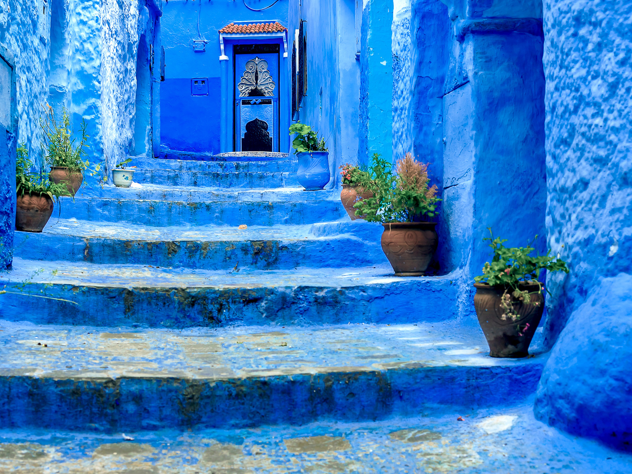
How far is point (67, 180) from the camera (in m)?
6.07
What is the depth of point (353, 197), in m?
5.80
